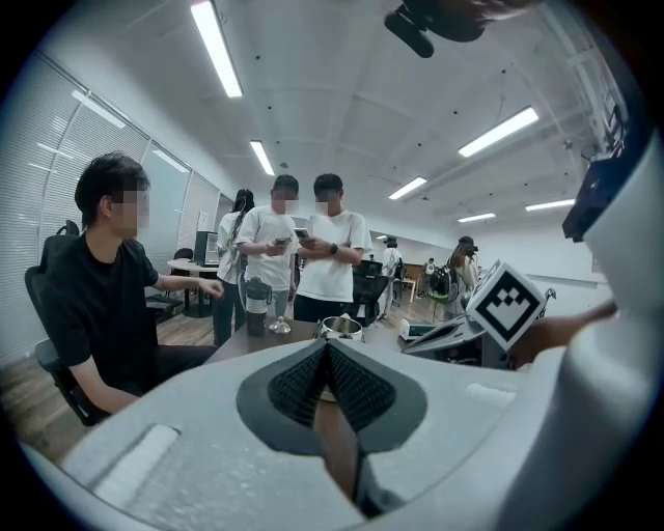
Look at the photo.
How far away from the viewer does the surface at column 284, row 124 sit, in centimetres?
The depth is 266.4 centimetres.
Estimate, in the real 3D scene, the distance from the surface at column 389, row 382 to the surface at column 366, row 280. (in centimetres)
About 168.6 centimetres apart.
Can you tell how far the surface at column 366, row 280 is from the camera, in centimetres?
The depth is 168.6 centimetres.
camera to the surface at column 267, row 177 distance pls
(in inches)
I'd say 162.2 inches.
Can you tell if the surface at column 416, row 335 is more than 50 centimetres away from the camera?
yes
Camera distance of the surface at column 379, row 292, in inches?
69.3 inches.
